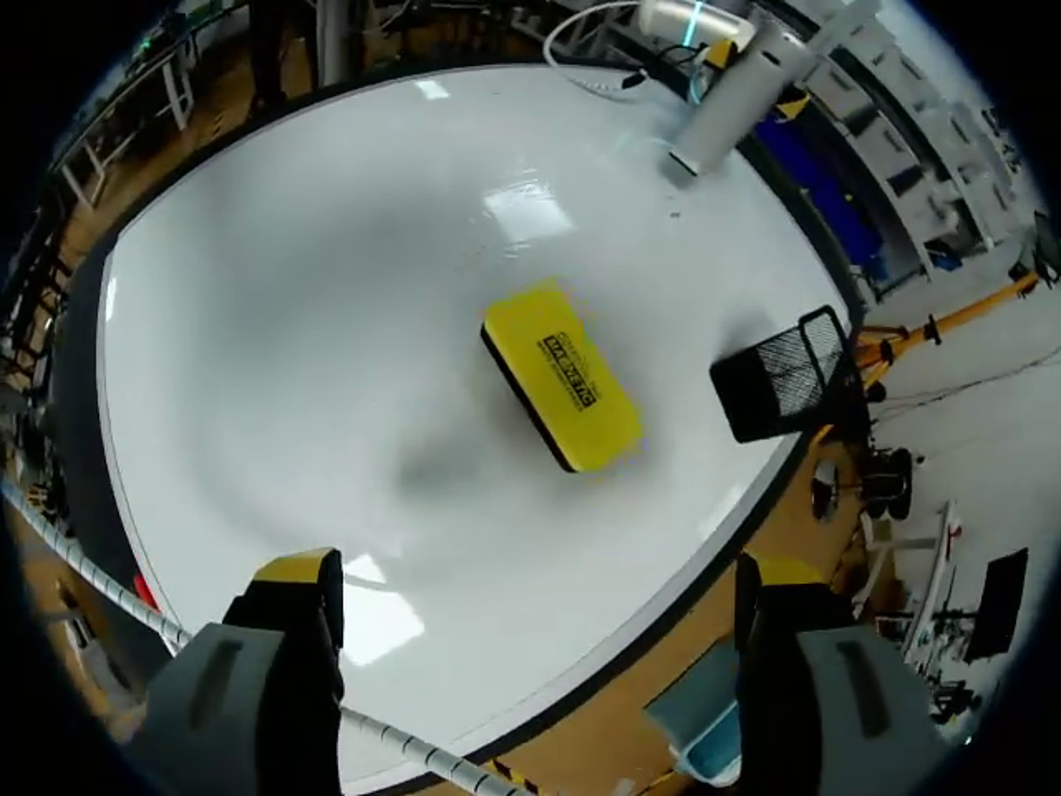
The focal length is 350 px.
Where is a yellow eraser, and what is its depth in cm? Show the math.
Pixel: (584, 415)
Edges: (512, 297), (611, 460)
Span in the image = √((611 − 512)² + (460 − 297)²) = 191 px
Physical span ≈ 10.9 cm
Depth = focal length × physical span / span in the image = 350 × 10.9 / 191 = 20.0 cm
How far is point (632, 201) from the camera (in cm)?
28.4
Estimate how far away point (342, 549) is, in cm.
16.3
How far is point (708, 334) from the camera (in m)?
0.271
